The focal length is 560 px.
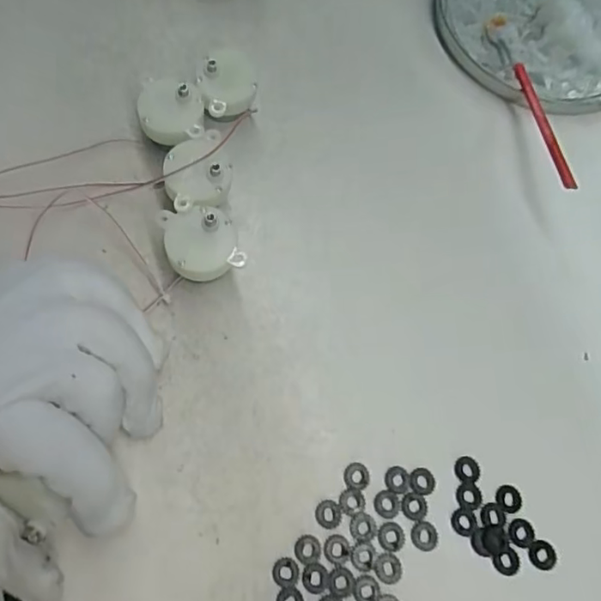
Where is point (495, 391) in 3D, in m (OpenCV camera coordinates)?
(0.084, 0.039, 0.270)

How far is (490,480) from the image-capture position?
0.260 metres

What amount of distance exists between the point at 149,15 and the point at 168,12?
11 mm

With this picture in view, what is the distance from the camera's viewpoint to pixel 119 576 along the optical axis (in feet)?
0.745

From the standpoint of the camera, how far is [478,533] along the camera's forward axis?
254mm

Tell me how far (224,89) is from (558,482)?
229 mm

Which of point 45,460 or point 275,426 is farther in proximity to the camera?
point 275,426

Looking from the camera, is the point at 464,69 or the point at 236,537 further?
the point at 464,69

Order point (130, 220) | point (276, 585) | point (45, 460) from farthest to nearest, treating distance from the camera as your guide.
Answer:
1. point (130, 220)
2. point (276, 585)
3. point (45, 460)

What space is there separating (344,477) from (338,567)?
0.107ft

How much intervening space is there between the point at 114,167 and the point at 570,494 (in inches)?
9.85

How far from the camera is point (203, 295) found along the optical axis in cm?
25.9

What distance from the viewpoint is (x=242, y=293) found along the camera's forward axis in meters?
0.261

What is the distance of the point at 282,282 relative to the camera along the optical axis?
0.872ft

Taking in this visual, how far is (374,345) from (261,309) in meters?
0.054

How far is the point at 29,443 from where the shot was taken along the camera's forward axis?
18.8 centimetres

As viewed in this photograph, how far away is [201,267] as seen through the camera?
0.781ft

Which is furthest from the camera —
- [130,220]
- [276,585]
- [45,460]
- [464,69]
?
[464,69]

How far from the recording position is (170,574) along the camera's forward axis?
0.757 feet

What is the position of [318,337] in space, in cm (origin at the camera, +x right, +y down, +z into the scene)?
(0.6, 1.6, 26.4)

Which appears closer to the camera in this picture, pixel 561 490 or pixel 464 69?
pixel 561 490

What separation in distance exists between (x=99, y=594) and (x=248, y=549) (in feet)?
0.196

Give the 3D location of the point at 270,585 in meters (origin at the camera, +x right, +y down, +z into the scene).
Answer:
(-0.014, 0.110, 0.236)
